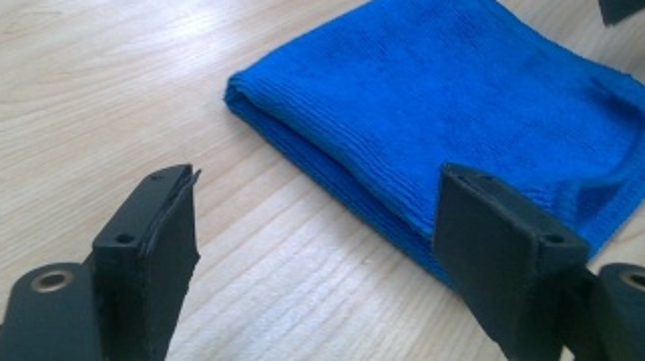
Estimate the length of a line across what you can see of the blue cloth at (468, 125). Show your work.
Physical span ≈ 14.7 cm
Edge pixels: (336, 19), (609, 237)
Span in pixels = √((609 − 336)² + (237 − 19)²) = 349 px
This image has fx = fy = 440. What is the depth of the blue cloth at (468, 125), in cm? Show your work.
Depth = focal length × physical span / span in pixels = 440 × 14.7 / 349 = 18.5 cm
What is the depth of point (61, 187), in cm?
17.6
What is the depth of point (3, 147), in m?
0.187
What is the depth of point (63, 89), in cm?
21.1
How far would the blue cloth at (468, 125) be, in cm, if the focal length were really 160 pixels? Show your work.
Depth = focal length × physical span / span in pixels = 160 × 14.7 / 349 = 6.7 cm
